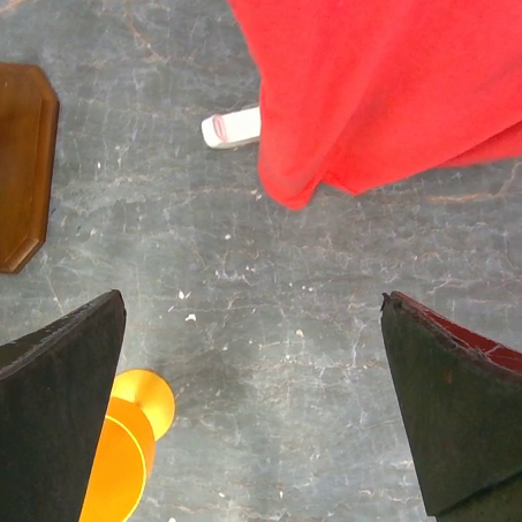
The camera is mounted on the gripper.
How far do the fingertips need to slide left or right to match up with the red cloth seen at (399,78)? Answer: 8.7 centimeters to the right
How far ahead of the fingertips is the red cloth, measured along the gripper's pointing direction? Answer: 16.8 centimeters
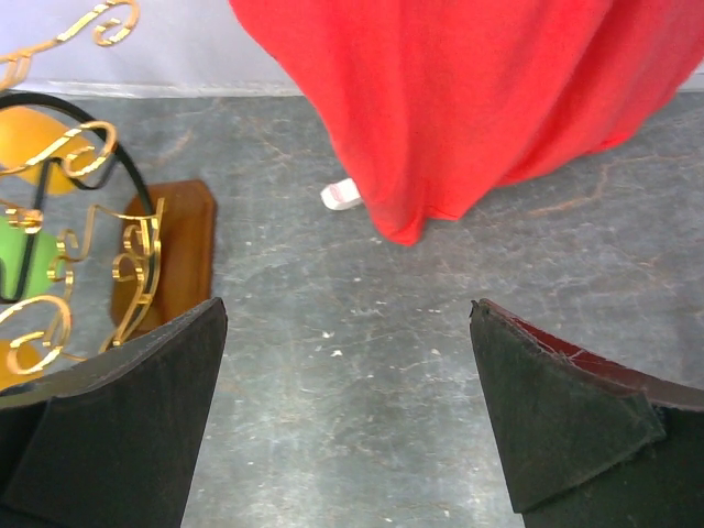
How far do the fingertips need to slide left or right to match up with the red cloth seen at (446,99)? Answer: 7.5 centimeters to the right
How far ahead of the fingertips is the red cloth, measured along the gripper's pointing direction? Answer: 22.4 centimeters
